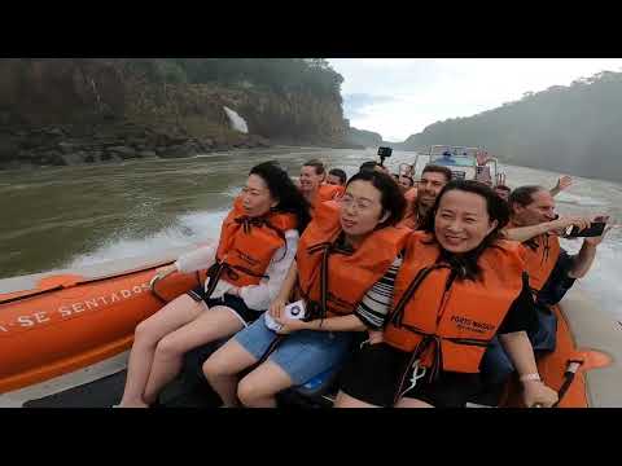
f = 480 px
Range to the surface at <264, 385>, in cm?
173 cm, roughly.

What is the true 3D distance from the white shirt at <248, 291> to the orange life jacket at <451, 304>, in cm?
Approximately 92 cm.

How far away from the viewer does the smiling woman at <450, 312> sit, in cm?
About 165 cm.

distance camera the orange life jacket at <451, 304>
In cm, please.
Somewhere near 165 cm.

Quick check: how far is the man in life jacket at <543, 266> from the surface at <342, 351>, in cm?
roughly 111 cm

